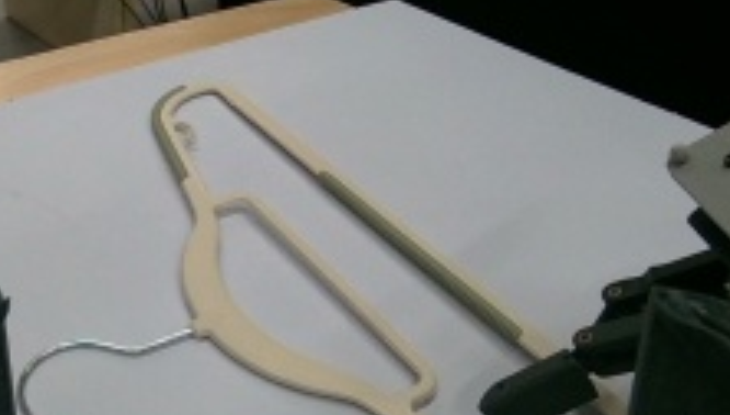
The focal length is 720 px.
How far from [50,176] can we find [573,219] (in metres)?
0.295

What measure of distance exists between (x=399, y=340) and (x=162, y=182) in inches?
6.42

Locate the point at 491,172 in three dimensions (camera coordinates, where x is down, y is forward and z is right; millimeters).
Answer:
(-20, 459, 75)

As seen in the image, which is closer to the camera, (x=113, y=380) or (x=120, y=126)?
(x=113, y=380)

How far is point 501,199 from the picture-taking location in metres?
0.436

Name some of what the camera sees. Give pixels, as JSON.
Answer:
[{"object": "hanger", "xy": [291, 363]}]

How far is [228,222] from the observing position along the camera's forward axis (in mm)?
368

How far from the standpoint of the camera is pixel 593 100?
22.92 inches

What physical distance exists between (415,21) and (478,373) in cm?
42.4

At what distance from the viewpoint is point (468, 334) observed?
1.089ft

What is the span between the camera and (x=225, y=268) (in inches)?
13.28

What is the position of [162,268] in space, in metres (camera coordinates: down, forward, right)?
(0.029, 0.328, -0.096)

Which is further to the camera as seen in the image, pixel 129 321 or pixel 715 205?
pixel 129 321

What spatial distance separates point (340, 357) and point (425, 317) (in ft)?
0.167

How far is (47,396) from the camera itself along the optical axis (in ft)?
0.832

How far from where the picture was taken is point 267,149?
0.435 m

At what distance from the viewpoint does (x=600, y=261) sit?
40.0 centimetres
